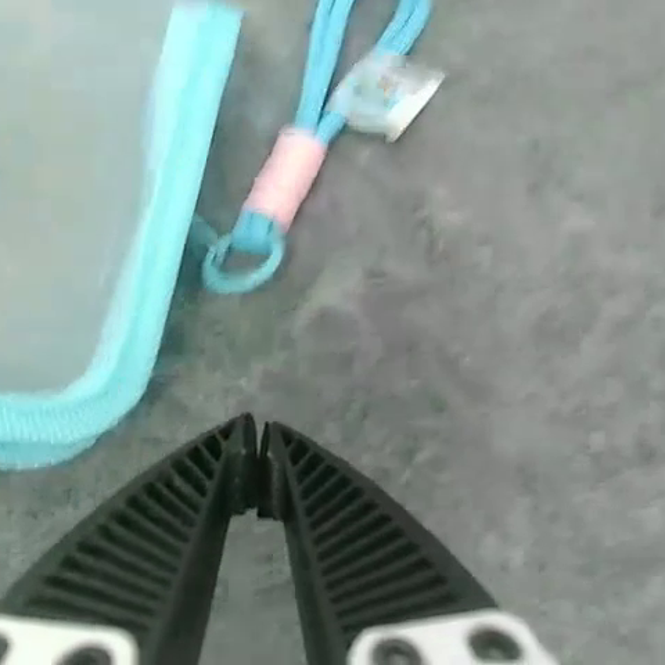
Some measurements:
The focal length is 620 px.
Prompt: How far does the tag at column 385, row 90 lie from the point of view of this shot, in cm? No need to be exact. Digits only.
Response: 20

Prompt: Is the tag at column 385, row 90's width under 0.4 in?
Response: No.

